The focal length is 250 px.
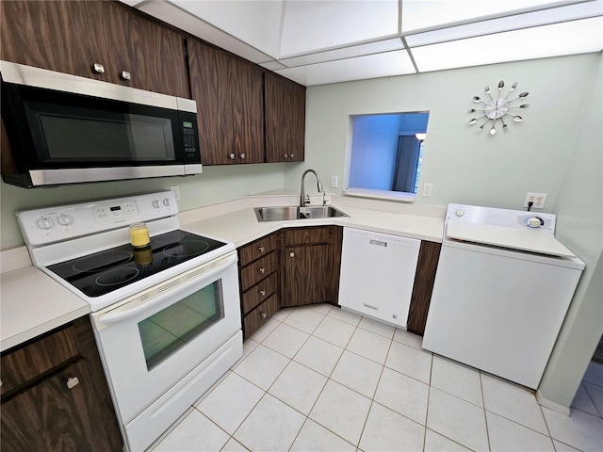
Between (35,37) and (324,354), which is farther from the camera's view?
(324,354)

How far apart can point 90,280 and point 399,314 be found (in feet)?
6.41

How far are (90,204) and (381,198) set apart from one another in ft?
7.01

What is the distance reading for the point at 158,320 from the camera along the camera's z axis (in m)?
1.17

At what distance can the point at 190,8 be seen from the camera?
3.87 ft

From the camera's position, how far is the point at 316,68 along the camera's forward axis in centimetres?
193

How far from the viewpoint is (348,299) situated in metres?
2.18

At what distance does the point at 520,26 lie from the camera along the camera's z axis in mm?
1254

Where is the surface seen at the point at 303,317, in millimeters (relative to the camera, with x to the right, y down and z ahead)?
(21, 816, 2207)

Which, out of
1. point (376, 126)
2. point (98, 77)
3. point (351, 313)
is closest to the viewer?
point (98, 77)

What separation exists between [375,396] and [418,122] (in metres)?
4.76

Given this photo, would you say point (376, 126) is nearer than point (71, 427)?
No

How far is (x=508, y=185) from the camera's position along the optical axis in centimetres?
184

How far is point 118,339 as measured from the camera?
1.00m

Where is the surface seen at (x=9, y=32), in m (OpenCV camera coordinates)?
(-1.02, -0.68, 0.87)

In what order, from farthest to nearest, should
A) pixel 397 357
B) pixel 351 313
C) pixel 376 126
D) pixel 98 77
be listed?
pixel 376 126
pixel 351 313
pixel 397 357
pixel 98 77

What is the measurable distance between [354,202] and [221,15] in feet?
5.79

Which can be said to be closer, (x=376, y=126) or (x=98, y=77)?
(x=98, y=77)

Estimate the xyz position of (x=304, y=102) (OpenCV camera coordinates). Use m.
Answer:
(0.03, -1.27, 2.55)

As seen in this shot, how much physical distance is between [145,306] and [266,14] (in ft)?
5.76

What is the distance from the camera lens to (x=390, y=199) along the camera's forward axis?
7.51 ft

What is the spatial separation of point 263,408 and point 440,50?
7.93ft

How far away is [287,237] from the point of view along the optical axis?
6.61 ft
